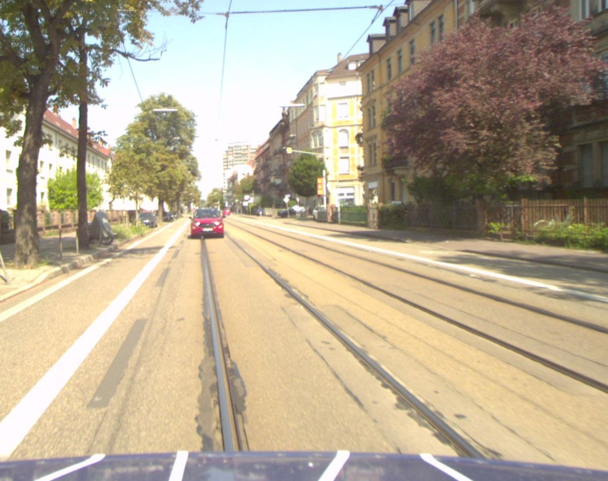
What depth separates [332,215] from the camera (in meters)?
41.4

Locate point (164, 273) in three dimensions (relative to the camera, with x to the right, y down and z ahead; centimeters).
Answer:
(-361, 87, 1170)

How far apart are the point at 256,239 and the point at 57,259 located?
875 cm

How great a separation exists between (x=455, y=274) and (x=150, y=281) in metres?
6.70

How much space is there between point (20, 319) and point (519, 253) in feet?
44.3

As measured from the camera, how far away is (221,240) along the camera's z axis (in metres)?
20.7

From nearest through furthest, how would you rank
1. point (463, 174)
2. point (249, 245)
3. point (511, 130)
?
point (249, 245) < point (511, 130) < point (463, 174)

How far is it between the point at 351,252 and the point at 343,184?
54.9 meters

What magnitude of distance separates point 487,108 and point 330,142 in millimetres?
51360

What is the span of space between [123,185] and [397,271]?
21.6 metres

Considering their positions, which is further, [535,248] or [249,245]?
[249,245]

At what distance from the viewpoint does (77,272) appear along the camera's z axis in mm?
12418

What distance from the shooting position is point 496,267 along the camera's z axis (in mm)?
12571

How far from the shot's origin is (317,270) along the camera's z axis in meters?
11.5

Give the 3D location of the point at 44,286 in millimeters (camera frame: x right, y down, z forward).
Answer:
(-6039, 1107, 10011)

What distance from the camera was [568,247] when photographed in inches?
646

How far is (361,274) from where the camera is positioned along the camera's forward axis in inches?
434

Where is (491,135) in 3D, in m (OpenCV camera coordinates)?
(6.22, -3.77, 18.86)

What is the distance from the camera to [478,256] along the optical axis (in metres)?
15.3

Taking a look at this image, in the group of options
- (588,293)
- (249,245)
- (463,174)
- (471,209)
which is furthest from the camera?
(471,209)

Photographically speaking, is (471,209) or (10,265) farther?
(471,209)

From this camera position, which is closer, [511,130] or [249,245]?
[249,245]

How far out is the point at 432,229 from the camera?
990 inches
